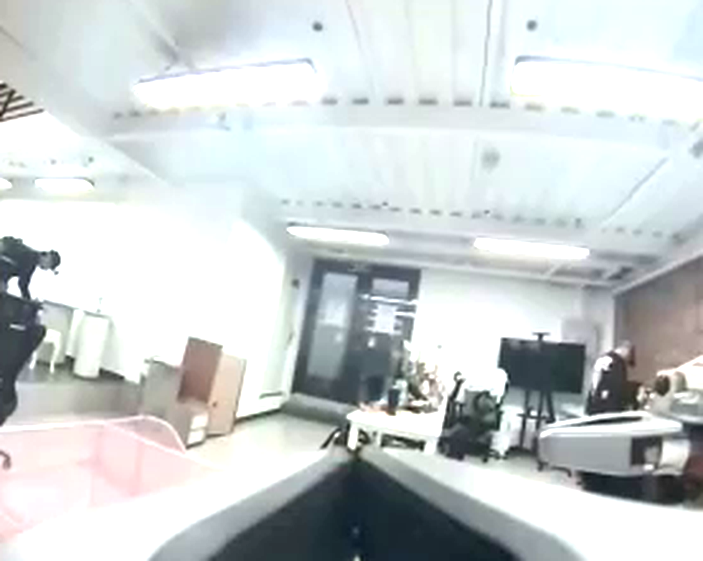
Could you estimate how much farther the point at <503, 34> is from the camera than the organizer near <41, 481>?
1.46 m
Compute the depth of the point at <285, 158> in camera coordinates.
3.67 m
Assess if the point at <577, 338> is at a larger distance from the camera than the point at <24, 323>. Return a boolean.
true
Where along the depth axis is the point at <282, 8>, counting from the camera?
1.85 m
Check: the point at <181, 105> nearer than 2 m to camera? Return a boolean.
false
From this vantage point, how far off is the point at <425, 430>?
2.44 m
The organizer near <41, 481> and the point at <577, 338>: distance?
5.58 m
